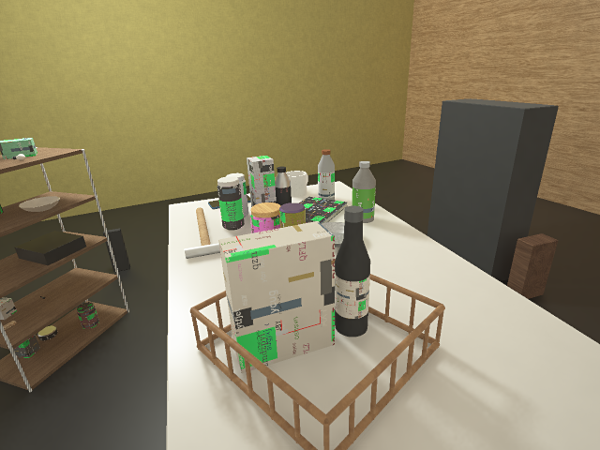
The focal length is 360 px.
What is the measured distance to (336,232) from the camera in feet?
3.38

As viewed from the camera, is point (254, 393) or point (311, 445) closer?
point (311, 445)

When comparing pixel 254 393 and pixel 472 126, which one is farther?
pixel 472 126

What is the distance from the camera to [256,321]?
1.770 ft

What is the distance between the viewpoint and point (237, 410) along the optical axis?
506 millimetres

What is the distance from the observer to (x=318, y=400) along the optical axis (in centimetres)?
51.5

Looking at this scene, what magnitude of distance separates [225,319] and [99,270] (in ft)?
7.60

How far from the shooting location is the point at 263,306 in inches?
21.04

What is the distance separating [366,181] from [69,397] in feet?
5.20

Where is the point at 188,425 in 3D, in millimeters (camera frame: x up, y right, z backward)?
(-273, -151, -487)

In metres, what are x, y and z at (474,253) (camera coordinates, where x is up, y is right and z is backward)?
(-0.185, 1.132, -2.317)

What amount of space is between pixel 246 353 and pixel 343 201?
86.6cm

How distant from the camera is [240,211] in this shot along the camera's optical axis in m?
1.07

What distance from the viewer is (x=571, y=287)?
7.158ft

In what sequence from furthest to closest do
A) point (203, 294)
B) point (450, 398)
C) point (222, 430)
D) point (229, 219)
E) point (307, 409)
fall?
1. point (229, 219)
2. point (203, 294)
3. point (450, 398)
4. point (222, 430)
5. point (307, 409)

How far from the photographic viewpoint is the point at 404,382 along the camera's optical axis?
1.730 feet

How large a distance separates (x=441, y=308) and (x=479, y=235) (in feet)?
6.30
